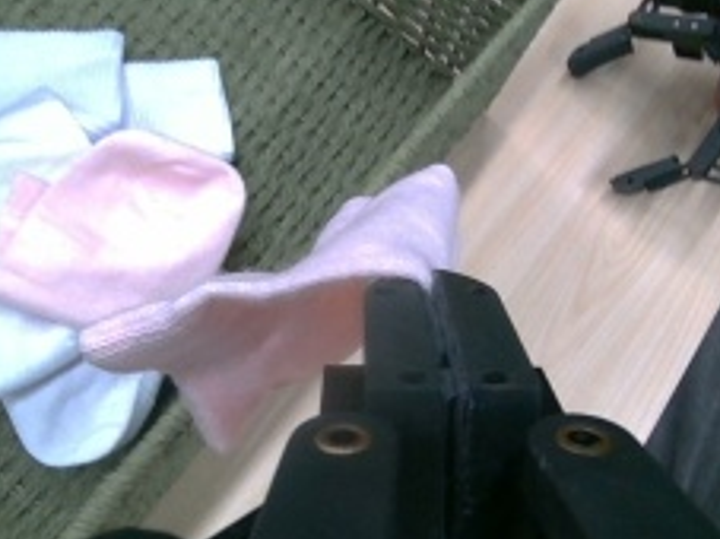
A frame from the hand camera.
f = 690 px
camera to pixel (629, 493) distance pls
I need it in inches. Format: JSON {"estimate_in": 2.5}
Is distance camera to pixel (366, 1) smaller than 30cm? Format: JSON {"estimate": false}
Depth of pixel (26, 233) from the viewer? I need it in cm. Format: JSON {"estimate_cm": 28.4}
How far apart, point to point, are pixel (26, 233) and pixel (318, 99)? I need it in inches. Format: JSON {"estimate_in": 6.8}
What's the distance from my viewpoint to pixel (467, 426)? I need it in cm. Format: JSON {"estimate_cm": 7.9}
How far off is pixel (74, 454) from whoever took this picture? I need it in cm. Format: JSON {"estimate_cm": 26.9}
